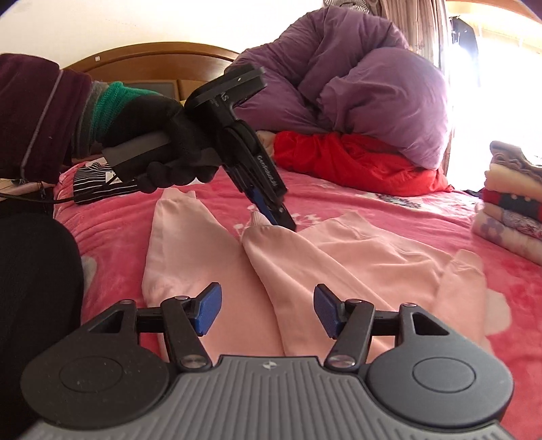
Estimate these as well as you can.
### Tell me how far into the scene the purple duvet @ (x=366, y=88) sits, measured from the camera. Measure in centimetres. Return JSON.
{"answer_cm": 54.8}

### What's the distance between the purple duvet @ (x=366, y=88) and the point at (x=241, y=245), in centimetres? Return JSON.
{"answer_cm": 54.5}

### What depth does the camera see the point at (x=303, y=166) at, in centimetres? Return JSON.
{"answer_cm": 67.3}

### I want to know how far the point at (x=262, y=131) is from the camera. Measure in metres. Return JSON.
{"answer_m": 0.764}

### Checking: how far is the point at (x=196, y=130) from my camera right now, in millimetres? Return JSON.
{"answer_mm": 223}

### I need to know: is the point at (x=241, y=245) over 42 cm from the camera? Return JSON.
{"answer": false}

